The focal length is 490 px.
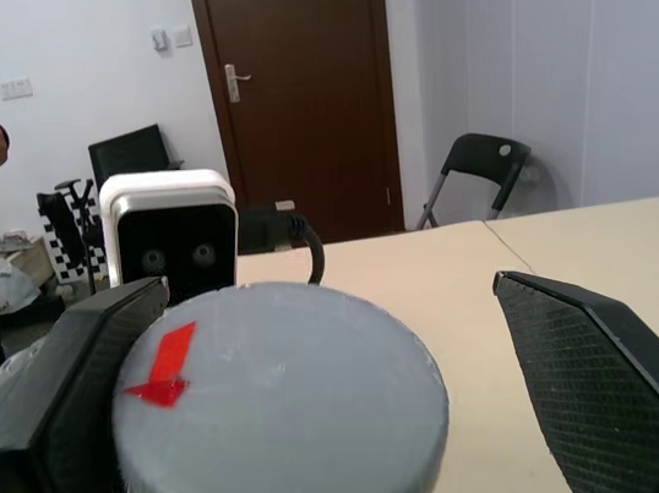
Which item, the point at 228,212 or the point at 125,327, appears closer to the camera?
the point at 125,327

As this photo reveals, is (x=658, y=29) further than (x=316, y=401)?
Yes

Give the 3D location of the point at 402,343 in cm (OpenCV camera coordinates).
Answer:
(1.1, 1.5, 7.7)

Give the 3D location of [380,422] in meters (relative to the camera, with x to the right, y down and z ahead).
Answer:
(0.007, 0.024, 0.065)

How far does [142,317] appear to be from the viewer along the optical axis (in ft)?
0.248

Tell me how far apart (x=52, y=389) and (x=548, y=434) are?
7.8 cm

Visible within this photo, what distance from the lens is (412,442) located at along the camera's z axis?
0.064 metres

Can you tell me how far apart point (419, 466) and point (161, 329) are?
1.66 inches

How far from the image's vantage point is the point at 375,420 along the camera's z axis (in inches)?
2.56

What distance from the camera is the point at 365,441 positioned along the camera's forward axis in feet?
0.206

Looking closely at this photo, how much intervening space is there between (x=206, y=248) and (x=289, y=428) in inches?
4.58

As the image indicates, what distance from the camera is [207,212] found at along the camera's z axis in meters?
0.164

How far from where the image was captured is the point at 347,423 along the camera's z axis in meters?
0.064

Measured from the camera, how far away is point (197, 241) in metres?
0.167

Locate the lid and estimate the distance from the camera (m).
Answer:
(279, 401), 0.066 m

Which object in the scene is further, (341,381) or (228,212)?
(228,212)

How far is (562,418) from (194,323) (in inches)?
2.43

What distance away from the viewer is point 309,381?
68 mm
